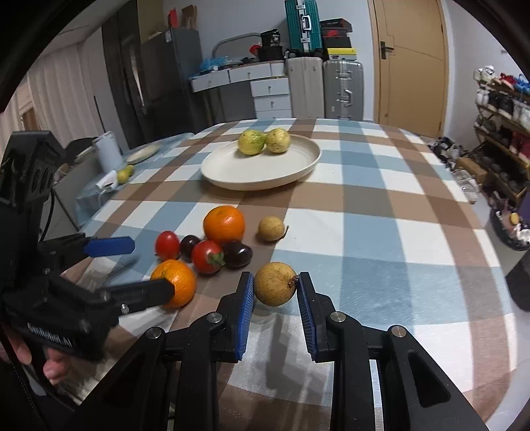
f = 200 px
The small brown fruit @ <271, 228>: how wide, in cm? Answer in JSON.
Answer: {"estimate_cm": 2.6}
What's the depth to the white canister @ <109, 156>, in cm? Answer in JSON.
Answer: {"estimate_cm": 80.3}
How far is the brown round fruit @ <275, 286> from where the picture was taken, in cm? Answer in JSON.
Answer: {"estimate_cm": 11.8}
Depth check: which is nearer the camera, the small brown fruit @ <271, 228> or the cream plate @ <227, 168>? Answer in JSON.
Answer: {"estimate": "small brown fruit"}
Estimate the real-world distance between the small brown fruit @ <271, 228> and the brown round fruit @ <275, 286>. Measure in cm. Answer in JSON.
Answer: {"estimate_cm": 8.4}
